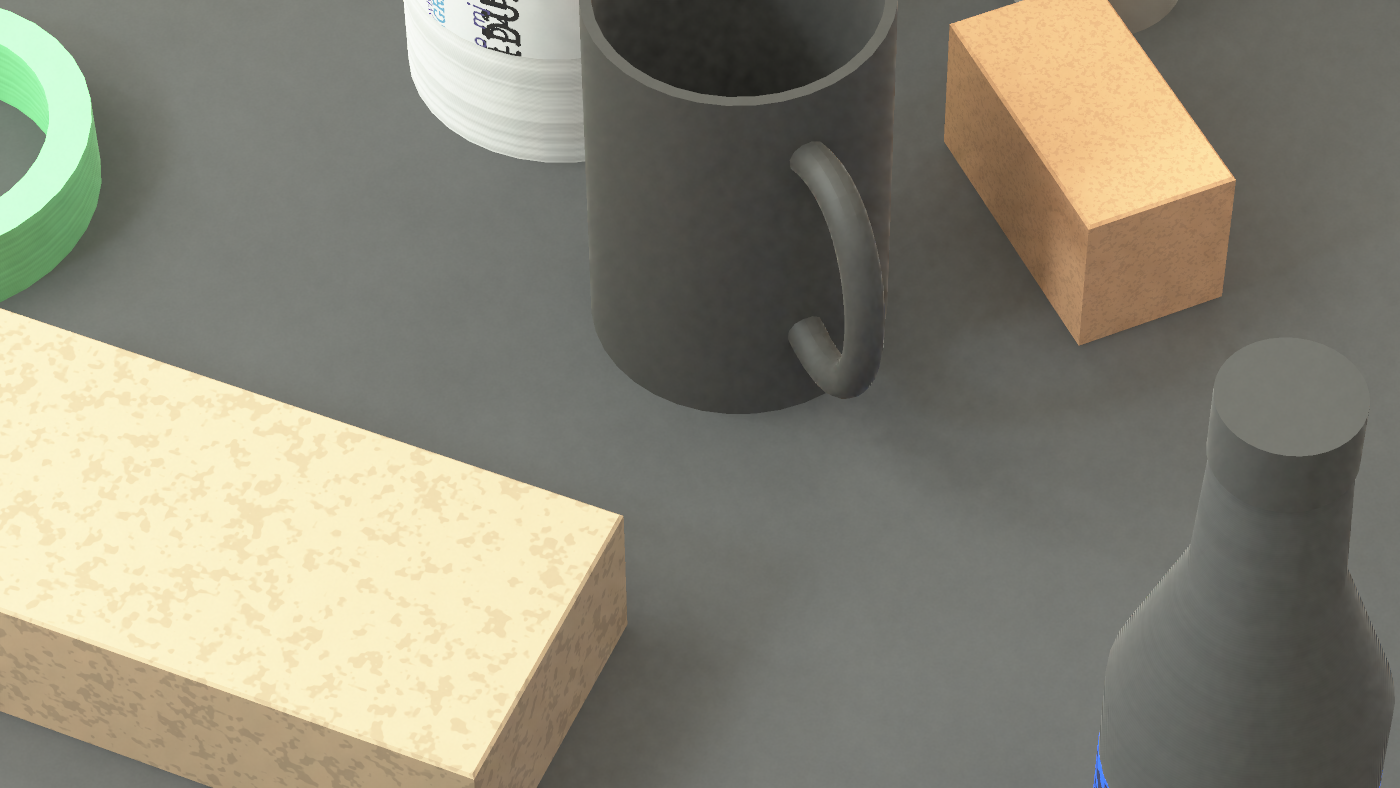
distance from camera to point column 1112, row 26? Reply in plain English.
117.8 cm or so.
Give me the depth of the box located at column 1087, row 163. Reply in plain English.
About 114.5 cm.
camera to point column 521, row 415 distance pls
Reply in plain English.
Depth: 115.3 cm.
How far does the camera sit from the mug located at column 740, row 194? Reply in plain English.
About 108.9 cm.
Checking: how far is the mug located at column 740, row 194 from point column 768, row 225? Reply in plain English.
Around 1.4 cm, point to point.
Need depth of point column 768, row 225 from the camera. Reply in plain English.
Around 109.9 cm.
